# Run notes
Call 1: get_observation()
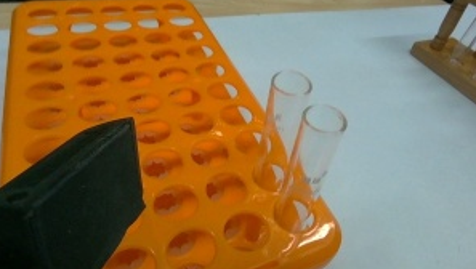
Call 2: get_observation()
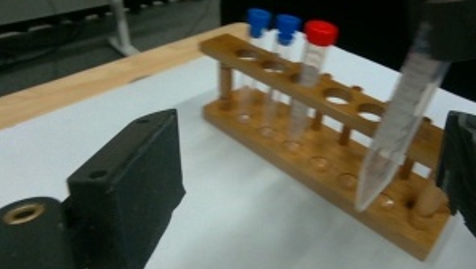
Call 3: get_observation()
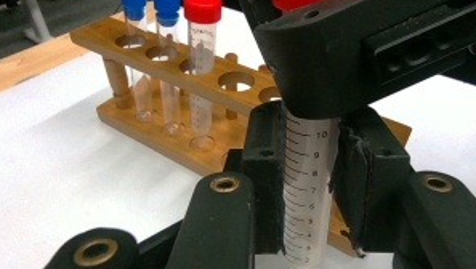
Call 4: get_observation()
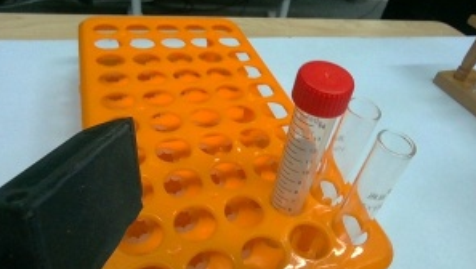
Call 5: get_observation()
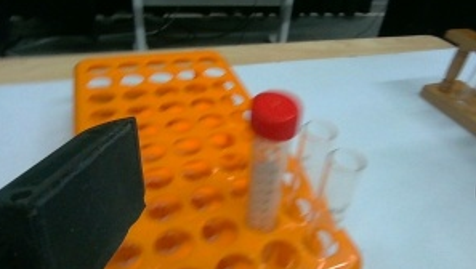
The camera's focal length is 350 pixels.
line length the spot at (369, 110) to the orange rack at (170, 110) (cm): 21.8
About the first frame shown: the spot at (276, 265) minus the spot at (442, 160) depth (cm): -11.8
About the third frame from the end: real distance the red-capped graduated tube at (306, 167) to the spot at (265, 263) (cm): 14.2
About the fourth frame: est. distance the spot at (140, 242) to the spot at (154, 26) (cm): 18.9
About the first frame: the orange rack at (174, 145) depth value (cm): 17.4
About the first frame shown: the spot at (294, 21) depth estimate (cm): 39.7
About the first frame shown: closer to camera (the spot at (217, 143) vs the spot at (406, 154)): spot at (217, 143)
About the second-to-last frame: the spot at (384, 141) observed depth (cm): 13.3
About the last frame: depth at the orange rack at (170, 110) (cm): 26.1
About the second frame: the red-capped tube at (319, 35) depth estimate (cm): 22.9
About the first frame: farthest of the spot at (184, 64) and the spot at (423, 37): spot at (423, 37)
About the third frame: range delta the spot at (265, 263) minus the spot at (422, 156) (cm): -6.1
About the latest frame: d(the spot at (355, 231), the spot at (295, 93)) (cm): 18.1
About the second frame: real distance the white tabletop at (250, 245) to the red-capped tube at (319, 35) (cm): 15.5
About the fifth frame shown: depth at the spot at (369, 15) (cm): 260.1
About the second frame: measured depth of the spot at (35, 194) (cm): 29.0
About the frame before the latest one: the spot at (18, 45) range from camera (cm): 31.8
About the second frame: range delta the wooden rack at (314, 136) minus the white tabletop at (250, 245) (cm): 7.1
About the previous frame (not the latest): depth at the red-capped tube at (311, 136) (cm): 13.0
